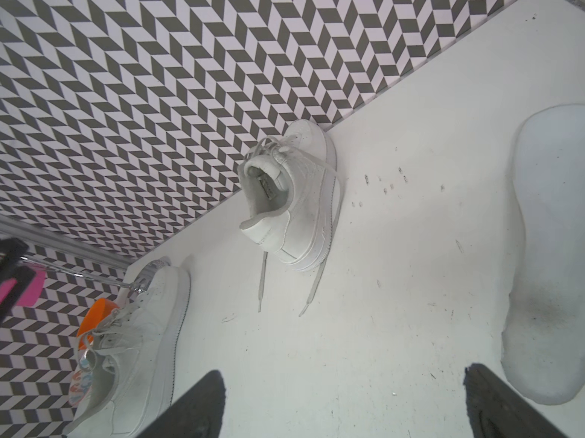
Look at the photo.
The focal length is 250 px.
[request] Say whether the arm needs to shift left or right to align with the white shoe at (292, 203). Write 'skip' for anything that's not in the picture.
[reply] The white shoe at (292, 203)? left.
[request] Point to the white insole, then give the depth in millimetres. Write 'skip' for anything that's not in the picture.
[reply] (567, 250), 217 millimeters
